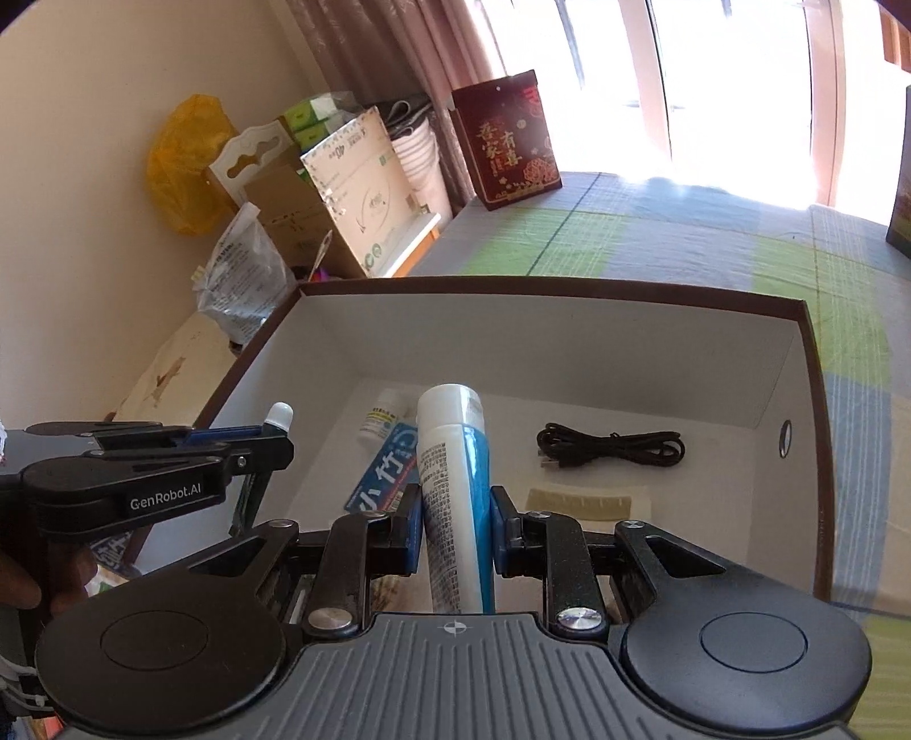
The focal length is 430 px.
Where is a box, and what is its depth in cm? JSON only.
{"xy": [722, 368], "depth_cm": 20.3}
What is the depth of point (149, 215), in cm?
110.9
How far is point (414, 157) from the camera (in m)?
1.201
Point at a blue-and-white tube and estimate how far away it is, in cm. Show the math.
Position in the image: (454, 456)
Endpoints: (423, 500), (489, 497)
Size in pixels = √((489 - 423)² + (500 - 497)²) = 66 px
Actual size ≈ 1.9 cm
Depth = focal length · actual size / size in pixels = 430 · 1.9 / 66 = 12.4 cm
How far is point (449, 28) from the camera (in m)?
0.984
